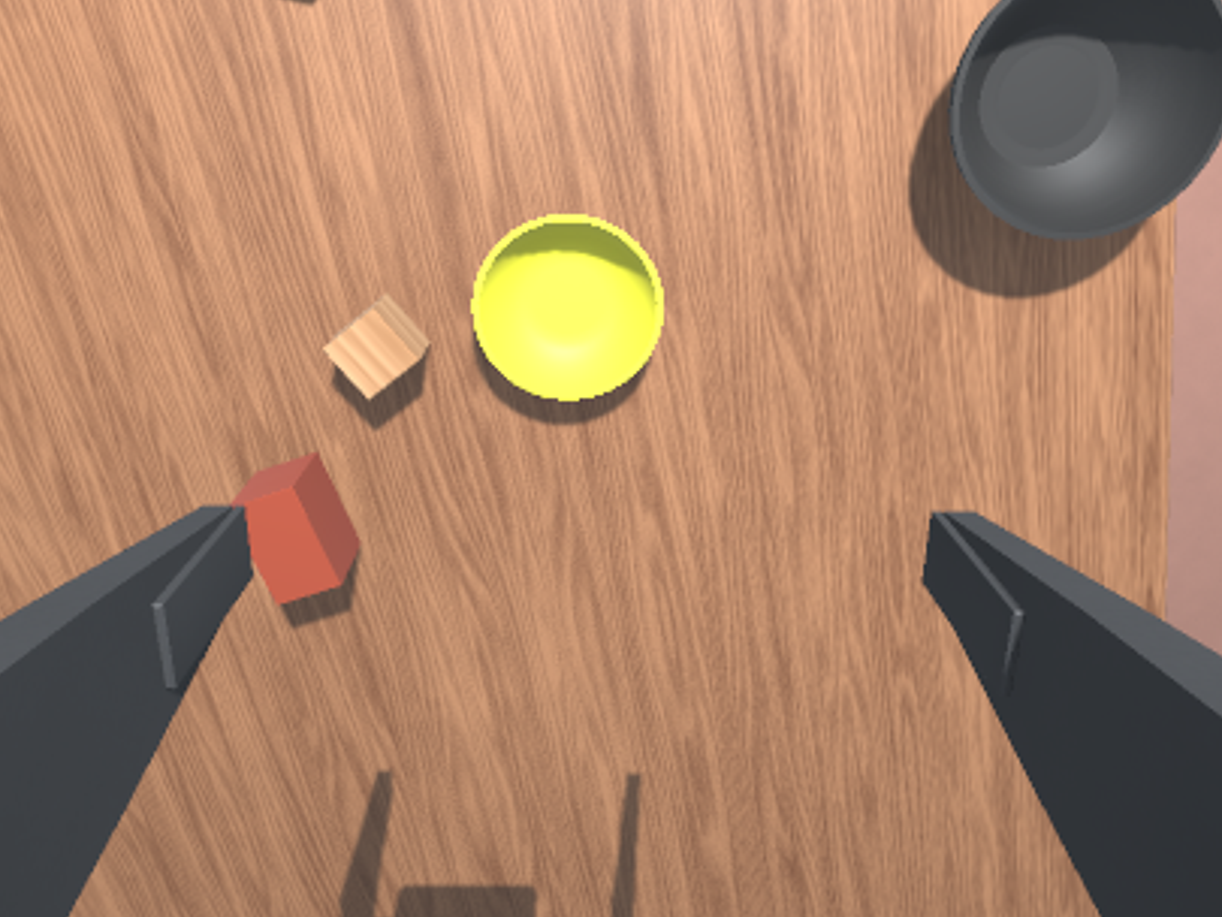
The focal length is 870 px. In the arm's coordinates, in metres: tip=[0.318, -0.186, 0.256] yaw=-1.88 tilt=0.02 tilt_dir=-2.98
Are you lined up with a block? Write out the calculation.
Block: at (297, 529)
Spot straight below the gripper: (582, 234)
Error right in the picture ≈ -0.139 m
Error up in the picture ≈ -0.140 m
Picture right, in the arm's axes = (cos(yaw), sin(yaw)) = (cos(-1.88), sin(-1.88)) = (-0.304, -0.953)
Picture up, in the arm's axes = (-sin(yaw), cos(yaw)) = (0.953, -0.304)
Move = error right × picture right + error up × picture up = -0.139 × (-0.304, -0.953) + (-0.140) × (0.953, -0.304) = (-0.091, 0.175) m
Goal = tip + move = (0.318, -0.186) + (-0.091, 0.175) = (0.227, -0.011) m
Length of the move = √((-0.091)² + 0.175²) = 0.197 m
Lined up (within 0.02 m)? 0.197 ≥ 0.02, so no
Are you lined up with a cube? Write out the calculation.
Cube: at (378, 348)
Spot straight below the gripper: (582, 234)
Error right in the picture ≈ -0.095 m
Error up in the picture ≈ -0.050 m
Picture right, in the arm's axes = (cos(yaw), sin(yaw)) = (cos(-1.88), sin(-1.88)) = (-0.304, -0.953)
Picture up, in the arm's axes = (-sin(yaw), cos(yaw)) = (0.953, -0.304)
Move = error right × picture right + error up × picture up = -0.095 × (-0.304, -0.953) + (-0.050) × (0.953, -0.304) = (-0.019, 0.106) m
Goal = tip + move = (0.318, -0.186) + (-0.019, 0.106) = (0.299, -0.080) m
Length of the move = √((-0.019)² + 0.106²) = 0.108 m
Lined up (within 0.02 m)? 0.108 ≥ 0.02, so no
